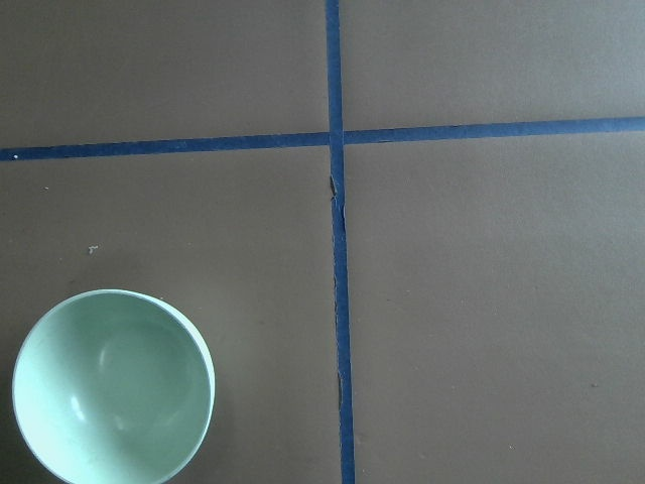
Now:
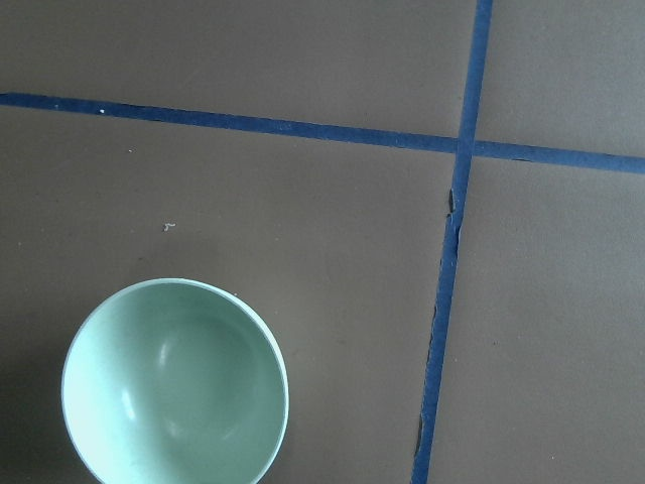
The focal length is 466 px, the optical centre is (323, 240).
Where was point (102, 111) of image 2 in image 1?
[16, 156]
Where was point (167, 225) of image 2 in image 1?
[91, 248]
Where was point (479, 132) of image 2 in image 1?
[345, 124]
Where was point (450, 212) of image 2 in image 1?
[333, 195]
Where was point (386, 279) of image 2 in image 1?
[289, 262]
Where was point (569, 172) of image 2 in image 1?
[425, 146]
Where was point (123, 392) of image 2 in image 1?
[72, 400]
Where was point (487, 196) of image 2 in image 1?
[361, 176]
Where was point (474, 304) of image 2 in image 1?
[366, 269]
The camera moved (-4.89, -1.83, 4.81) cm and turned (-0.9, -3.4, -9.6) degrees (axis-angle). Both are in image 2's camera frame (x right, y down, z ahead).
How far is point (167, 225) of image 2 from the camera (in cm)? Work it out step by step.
In image 1: (91, 248)
Lens distortion: small
Without the rotation = (91, 248) rotated by (0.9, 3.4, 9.6) degrees = (127, 205)
Shift in x = 127 - 167 = -40 px
Pixels from centre = 127 - 323 = -196 px
Depth = (focal length × move right - pixels from centre × move ahead) / shift = (466 × (-4.89) - (-196) × 4.81) / (-40) = (-2278.74 - (-942.76)) / (-40) = -1335.98 / (-40) = 33.4 cm
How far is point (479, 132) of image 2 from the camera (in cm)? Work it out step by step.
In image 1: (345, 124)
Lens distortion: small
Without the rotation = (345, 124) rotated by (0.9, 3.4, 9.6) degrees = (393, 123)
Shift in x = 393 - 479 = -86 px
Pixels from centre = 393 - 323 = 70 px
Depth = (focal length × move right - pixels from centre × move ahead) / shift = (466 × (-4.89) - 70 × 4.81) / (-86) = (-2278.74 - 336.7) / (-86) = -2615.44 / (-86) = 30.4 cm
